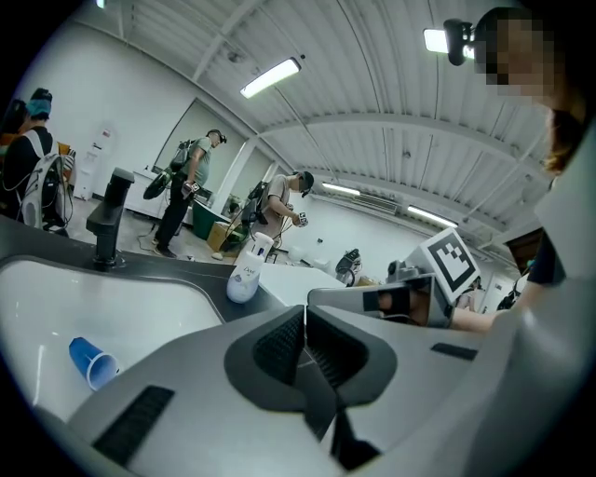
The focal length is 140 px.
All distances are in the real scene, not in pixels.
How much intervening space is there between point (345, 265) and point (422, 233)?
2.544 meters

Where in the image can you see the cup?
(90,362)

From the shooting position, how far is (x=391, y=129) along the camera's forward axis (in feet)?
5.035

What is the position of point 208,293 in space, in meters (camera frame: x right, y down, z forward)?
(-0.209, 0.125, 0.275)

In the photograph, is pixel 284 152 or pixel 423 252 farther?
pixel 284 152

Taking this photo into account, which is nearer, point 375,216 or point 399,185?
point 399,185

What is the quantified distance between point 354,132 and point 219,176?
3.074 meters

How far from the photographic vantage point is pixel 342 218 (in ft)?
15.263

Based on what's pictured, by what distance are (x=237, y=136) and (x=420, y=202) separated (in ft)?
15.270

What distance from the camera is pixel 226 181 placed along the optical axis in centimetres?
310.3

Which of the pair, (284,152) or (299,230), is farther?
(299,230)

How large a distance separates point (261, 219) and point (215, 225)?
70.45 inches

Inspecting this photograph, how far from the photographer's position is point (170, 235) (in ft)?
4.461

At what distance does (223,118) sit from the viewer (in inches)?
93.43

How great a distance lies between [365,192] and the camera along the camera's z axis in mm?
3810

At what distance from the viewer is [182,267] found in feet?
0.985

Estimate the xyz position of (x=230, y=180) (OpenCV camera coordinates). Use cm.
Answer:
(-173.5, -144.0, 315.4)

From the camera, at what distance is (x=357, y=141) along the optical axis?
2185 mm
